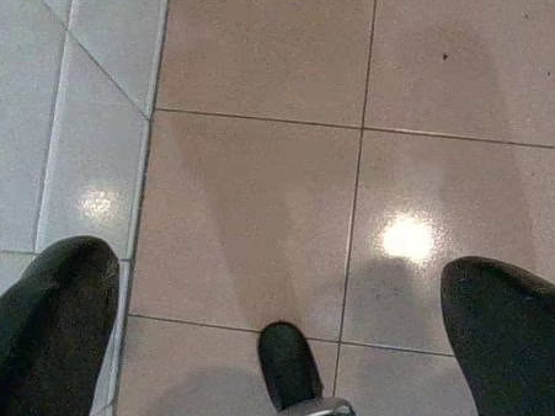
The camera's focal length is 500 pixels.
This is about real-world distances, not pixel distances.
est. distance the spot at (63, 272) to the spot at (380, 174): 61.7 cm
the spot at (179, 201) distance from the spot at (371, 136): 26.8 cm
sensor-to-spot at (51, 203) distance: 41.7 cm
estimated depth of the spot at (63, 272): 7.7 cm
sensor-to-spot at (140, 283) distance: 65.7 cm
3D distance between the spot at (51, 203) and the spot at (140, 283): 26.2 cm
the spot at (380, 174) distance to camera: 66.8 cm
